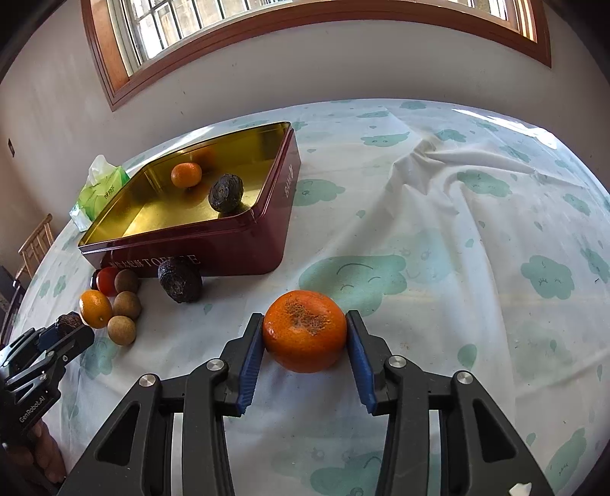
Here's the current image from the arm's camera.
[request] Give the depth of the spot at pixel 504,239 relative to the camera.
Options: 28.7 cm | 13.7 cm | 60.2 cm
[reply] 13.7 cm
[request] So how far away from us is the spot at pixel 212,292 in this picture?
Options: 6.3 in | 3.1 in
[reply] 6.3 in
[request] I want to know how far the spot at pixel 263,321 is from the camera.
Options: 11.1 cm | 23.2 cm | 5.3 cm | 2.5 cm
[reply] 11.1 cm
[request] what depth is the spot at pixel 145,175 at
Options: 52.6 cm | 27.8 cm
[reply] 27.8 cm
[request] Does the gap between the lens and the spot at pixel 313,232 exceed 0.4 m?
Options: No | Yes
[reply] No
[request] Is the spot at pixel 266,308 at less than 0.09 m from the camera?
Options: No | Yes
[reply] No
